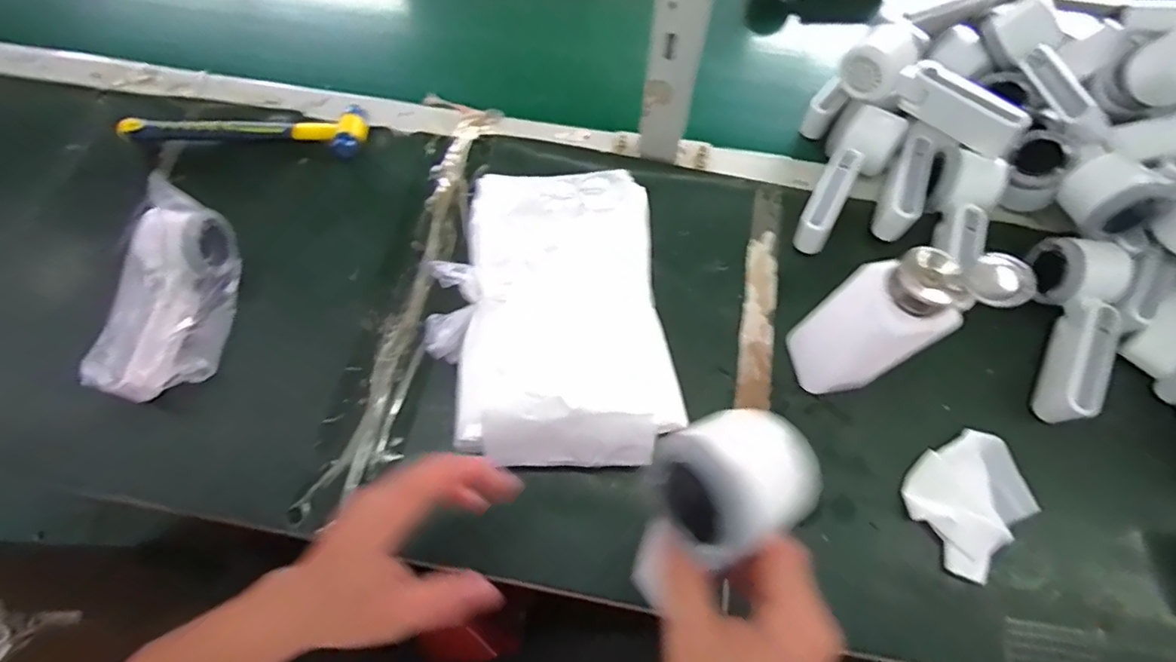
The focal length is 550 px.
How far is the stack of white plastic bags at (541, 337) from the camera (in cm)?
46.2
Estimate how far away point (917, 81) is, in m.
0.491
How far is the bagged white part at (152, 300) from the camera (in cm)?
47.4
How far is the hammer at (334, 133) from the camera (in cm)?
57.9
